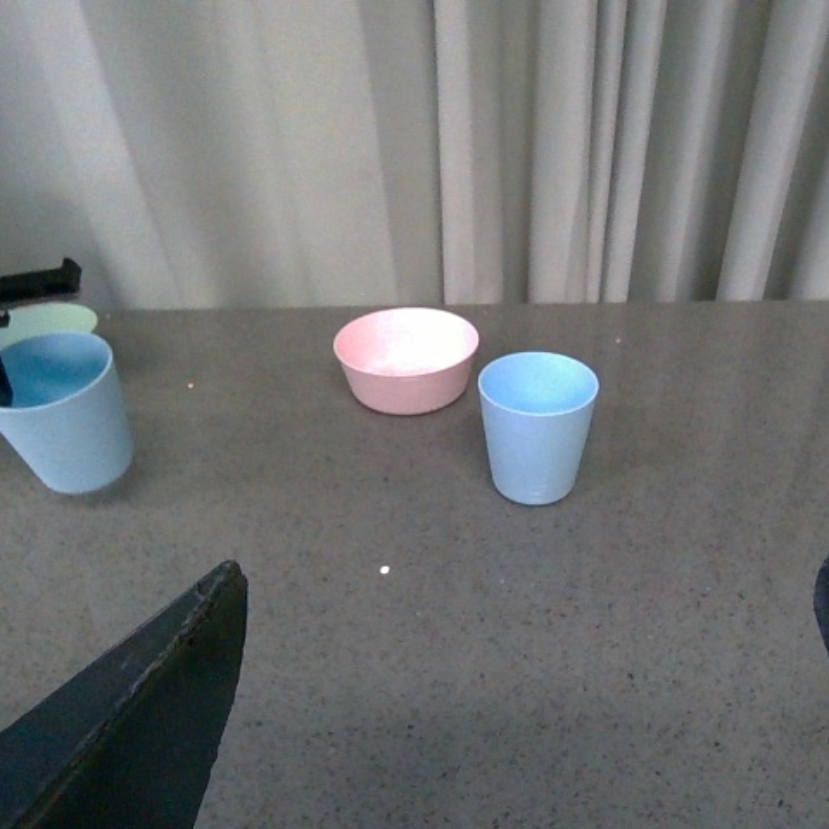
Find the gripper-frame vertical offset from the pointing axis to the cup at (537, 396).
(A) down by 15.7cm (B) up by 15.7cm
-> A
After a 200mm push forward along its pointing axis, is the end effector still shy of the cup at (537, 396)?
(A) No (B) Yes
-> B
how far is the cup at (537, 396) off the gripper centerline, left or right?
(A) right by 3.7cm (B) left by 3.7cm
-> A
